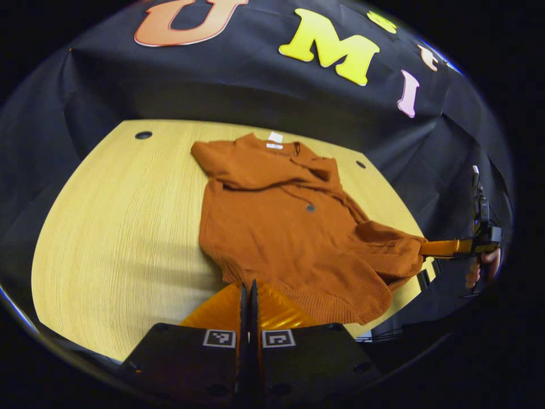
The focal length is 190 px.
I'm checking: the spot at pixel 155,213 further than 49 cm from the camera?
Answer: No
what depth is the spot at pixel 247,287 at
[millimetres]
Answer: The spot at pixel 247,287 sits about 126 mm away.
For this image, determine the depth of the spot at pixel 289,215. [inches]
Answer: It's 13.9 in away.
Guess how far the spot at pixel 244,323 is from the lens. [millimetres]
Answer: About 81 mm.
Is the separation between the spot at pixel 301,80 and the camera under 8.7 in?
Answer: No
